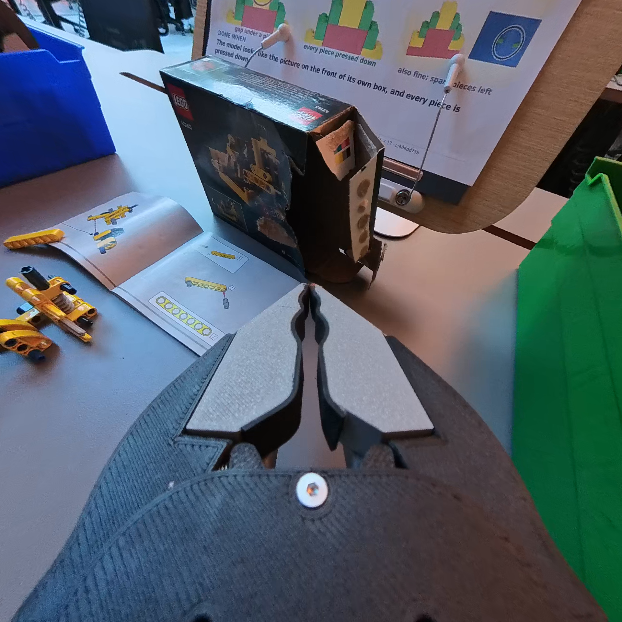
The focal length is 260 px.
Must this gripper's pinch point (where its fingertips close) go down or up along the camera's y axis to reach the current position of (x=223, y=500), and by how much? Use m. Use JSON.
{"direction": "down", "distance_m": 0.049}

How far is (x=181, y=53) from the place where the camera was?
3461 mm

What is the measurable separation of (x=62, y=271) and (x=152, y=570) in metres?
0.271

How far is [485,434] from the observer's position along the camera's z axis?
64 mm

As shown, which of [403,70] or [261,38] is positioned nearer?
[403,70]

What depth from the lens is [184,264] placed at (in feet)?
0.771

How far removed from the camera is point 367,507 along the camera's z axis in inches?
1.87

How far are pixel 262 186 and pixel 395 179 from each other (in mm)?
107

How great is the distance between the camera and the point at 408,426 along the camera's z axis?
65mm

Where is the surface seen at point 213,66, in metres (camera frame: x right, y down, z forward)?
(-0.071, -0.176, 0.188)

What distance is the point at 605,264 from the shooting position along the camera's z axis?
0.145 metres

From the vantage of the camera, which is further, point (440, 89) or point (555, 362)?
point (440, 89)

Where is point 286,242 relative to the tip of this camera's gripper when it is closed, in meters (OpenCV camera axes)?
(-0.019, -0.040, 0.052)

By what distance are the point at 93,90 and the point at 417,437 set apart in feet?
1.495

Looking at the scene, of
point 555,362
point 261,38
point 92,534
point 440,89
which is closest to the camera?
point 92,534

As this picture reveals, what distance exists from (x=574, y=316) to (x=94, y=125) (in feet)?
1.645

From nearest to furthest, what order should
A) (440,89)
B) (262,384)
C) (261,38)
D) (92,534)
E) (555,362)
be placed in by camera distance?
1. (92,534)
2. (262,384)
3. (555,362)
4. (440,89)
5. (261,38)

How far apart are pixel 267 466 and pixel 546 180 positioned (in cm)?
197.9

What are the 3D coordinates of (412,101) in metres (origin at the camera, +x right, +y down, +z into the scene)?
(0.077, -0.159, 0.198)

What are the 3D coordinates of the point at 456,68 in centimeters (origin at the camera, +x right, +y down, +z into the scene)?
(9.8, -16.3, 17.5)

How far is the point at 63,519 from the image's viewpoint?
12.9 centimetres

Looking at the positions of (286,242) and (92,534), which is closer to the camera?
(92,534)

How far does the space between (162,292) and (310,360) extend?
13.3 centimetres

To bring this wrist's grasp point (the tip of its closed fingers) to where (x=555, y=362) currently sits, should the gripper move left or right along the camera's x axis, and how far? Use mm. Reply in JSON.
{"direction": "right", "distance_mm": 146}

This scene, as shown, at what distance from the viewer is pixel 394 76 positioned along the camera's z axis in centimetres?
19.9

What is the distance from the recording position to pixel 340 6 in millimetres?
201

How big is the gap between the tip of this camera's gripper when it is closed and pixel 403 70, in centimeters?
18.5
